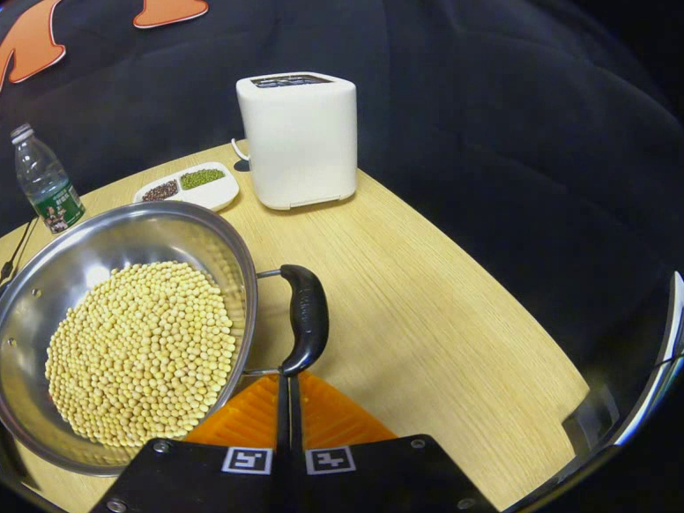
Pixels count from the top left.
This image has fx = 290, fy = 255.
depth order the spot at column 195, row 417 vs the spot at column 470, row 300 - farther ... The spot at column 470, row 300.
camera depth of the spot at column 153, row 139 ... 49.5 cm.
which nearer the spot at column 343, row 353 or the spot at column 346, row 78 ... The spot at column 343, row 353.
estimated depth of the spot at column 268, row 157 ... 27.4 cm.
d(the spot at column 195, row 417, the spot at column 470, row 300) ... 24.9 cm.
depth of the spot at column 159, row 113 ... 46.1 cm.
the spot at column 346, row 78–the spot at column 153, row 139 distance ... 52.9 cm.
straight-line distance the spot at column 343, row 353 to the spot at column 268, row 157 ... 22.9 cm.
